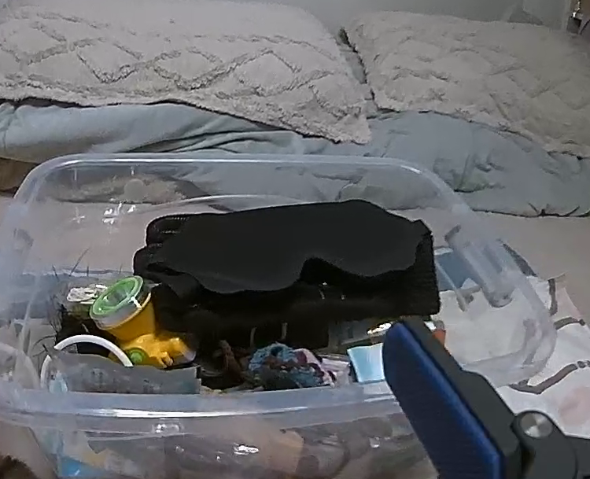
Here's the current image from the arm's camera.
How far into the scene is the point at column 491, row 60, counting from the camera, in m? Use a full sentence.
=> The range from the camera to the point at column 491, row 60 is 0.941 metres.
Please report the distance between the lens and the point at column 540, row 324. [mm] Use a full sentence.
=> Looking through the camera, the point at column 540, row 324 is about 309 millimetres away.
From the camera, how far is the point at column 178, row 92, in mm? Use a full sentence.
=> From the lens, the point at column 178, row 92 is about 704 millimetres away.
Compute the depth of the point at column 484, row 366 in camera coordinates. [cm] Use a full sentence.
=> From the viewpoint of this photo, the point at column 484, row 366 is 26.9 centimetres away.
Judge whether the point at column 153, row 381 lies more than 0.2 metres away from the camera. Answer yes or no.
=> Yes
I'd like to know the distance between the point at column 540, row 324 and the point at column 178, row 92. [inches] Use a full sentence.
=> Taking depth into account, the point at column 540, row 324 and the point at column 178, row 92 are 23.8 inches apart.
